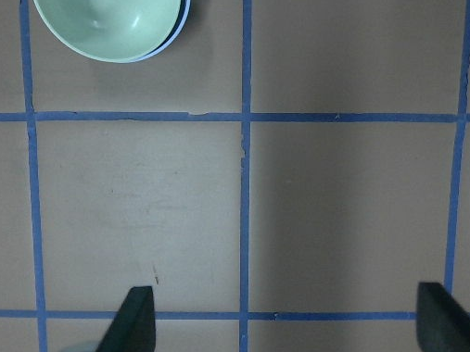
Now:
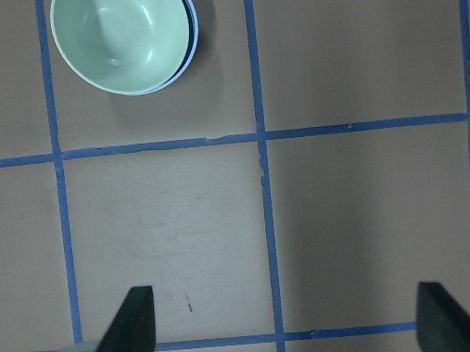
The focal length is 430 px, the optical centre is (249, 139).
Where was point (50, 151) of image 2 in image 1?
[23, 110]
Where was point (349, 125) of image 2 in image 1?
[337, 114]
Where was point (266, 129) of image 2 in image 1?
[252, 110]
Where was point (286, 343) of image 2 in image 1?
[249, 321]
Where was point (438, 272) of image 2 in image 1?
[407, 267]
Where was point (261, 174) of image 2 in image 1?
[242, 155]
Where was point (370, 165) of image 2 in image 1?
[353, 157]
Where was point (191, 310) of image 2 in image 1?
[157, 283]
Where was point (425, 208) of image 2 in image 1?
[403, 205]
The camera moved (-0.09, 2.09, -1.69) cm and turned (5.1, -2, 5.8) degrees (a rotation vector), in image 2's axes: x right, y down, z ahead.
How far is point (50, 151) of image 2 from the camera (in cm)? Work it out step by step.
Match in image 1: (23, 110)
Lens distortion: small
Without the rotation = (23, 110) rotated by (-5.1, 2, -5.8) degrees = (42, 170)
Shift in y = 170 - 151 = 19 px
Pixels from centre = 170 - 139 = 31 px
Depth = (focal length * move down - pixels from centre * move ahead) / shift = (430 * 2.09 - 31 * (-1.69)) / 19 = (898.7 - (-52.39)) / 19 = 951.09 / 19 = 50.1 cm
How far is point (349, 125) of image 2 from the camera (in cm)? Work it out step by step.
Match in image 1: (337, 114)
Lens distortion: small
Without the rotation = (337, 114) rotated by (-5.1, 2, -5.8) degrees = (351, 143)
Shift in y = 143 - 125 = 18 px
Pixels from centre = 143 - 139 = 4 px
Depth = (focal length * move down - pixels from centre * move ahead) / shift = (430 * 2.09 - 4 * (-1.69)) / 18 = (898.7 - (-6.76)) / 18 = 905.46 / 18 = 50.3 cm
